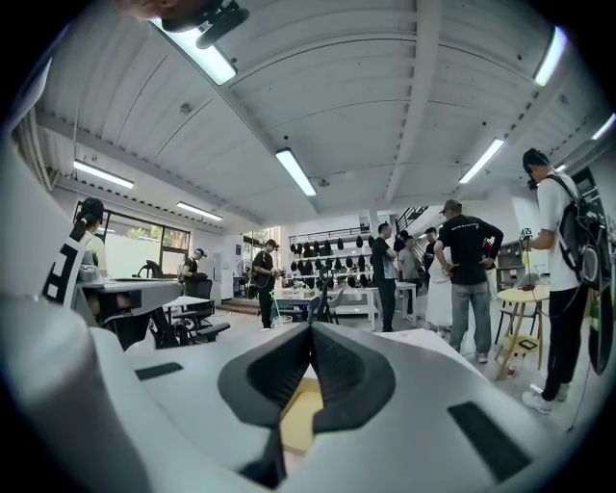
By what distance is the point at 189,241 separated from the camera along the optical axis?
4137mm

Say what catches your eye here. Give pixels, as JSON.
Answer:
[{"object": "yellow container", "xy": [296, 411]}]

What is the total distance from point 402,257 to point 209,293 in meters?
3.965

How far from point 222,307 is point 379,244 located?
4.742 meters

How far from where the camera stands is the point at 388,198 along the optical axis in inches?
133.07

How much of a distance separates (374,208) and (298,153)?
8.403 ft

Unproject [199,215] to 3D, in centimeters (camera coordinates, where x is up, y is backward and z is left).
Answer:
(106.5, -378.3, 339.0)

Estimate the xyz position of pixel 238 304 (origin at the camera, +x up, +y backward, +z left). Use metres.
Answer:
(-1.827, -4.389, 2.391)

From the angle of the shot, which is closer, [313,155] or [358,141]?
[358,141]

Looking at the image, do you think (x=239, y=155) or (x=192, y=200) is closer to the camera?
(x=239, y=155)

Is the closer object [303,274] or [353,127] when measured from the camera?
[353,127]

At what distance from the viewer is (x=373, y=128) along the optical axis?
61.77 inches

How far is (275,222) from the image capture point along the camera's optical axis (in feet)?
14.953

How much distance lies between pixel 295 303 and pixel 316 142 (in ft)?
8.067

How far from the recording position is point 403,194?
10.995ft

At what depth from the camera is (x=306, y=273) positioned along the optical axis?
343.2 centimetres

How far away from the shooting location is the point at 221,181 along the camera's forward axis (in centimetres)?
249.6

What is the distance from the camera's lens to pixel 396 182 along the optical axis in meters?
2.622
